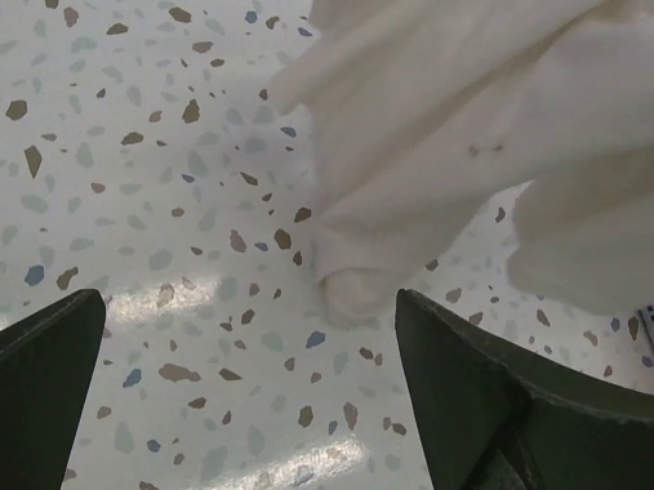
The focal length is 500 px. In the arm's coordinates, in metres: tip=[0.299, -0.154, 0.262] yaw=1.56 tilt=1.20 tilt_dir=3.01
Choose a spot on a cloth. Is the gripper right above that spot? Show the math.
Cloth: at (494, 52)
Going straight down, the gripper lands at: (160, 357)
Error right in the picture ≈ 0.112 m
Error up in the picture ≈ 0.116 m
Picture right, in the arm's axes = (cos(yaw), sin(yaw)) = (cos(1.56), sin(1.56)) = (0.011, 1.000)
Picture up, in the arm's axes = (-sin(yaw), cos(yaw)) = (-1.000, 0.011)
Move = error right * picture right + error up * picture up = 0.112 * (0.011, 1.000) + 0.116 * (-1.000, 0.011) = (-0.115, 0.113) m
Goal = tip + move = (0.299, -0.154) + (-0.115, 0.113) = (0.184, -0.041) m
Distance to move = sqrt((-0.115)^2 + 0.113^2) = 0.161 m
Lined up (within 0.02 m)? 0.161 >= 0.02, so no
